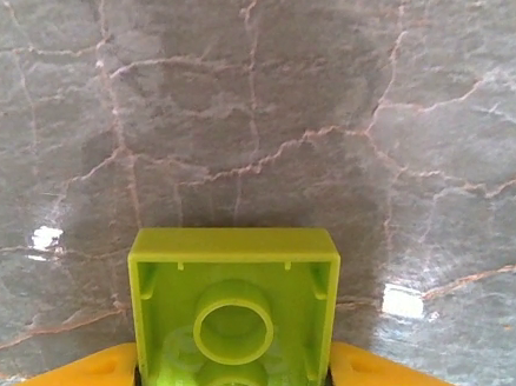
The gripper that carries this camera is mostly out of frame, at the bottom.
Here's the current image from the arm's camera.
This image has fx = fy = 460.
Judging by the wrist camera, the tool tip reaches alignment with the long lime green brick @ (233, 304) by moving up.
